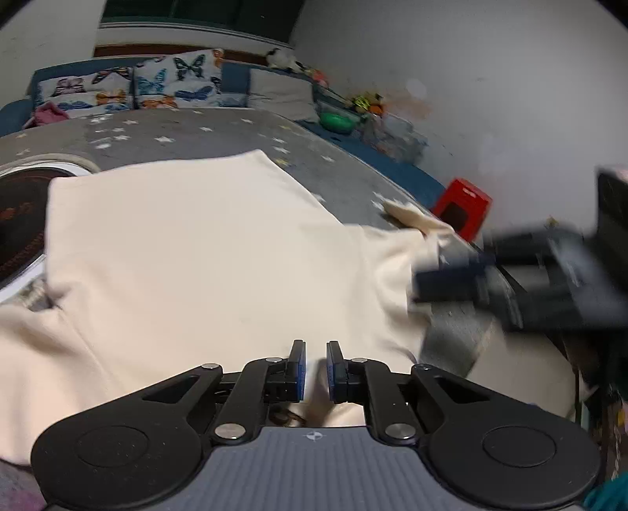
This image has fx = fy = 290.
Tell me how far into the scene the spot at pixel (x=319, y=360) sits, measured from the camera. (Unit: m) A rough figure will do. Number only.
0.17
How far apart are the spot at pixel (x=260, y=245) and the spot at pixel (x=340, y=204) in real space, point to point? (Unit: m) A rough figure will do. Number only.
0.16
Can you tell how far the spot at pixel (x=284, y=350) is from the camera? (Unit: m) A rough figure will do. Number only.
0.17
Pick the nearer of the spot at pixel (x=260, y=245) and the spot at pixel (x=340, y=204).
spot at pixel (x=260, y=245)
The spot at pixel (x=376, y=415) — depth? (Unit: m) A rough figure will do. Number only.
0.06
Camera-to-spot at pixel (x=545, y=317) range? (Unit: m) A rough figure will do. Number only.
0.11
Depth reading at the spot at pixel (x=93, y=121)? (Unit: m) A rough figure will do. Number only.
0.35
